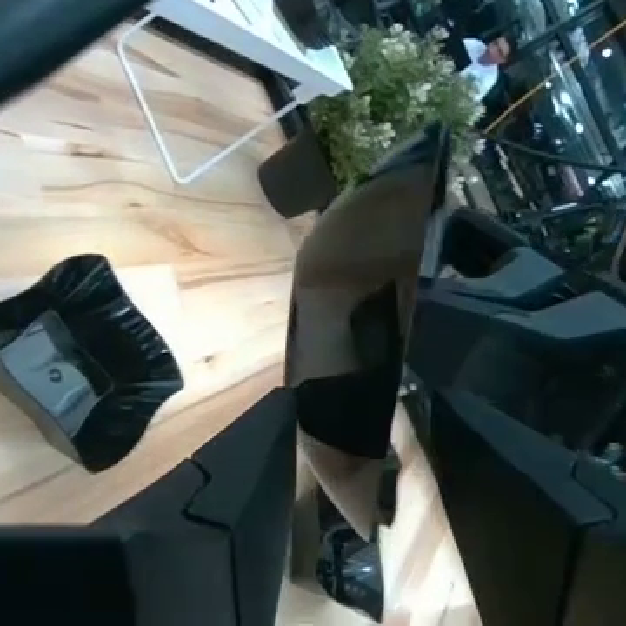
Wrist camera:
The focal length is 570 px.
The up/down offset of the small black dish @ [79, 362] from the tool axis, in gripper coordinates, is 0.068 m down.
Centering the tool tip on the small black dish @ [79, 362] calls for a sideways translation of 0.137 m to the left.
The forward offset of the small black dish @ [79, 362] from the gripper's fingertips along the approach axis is 0.175 m.
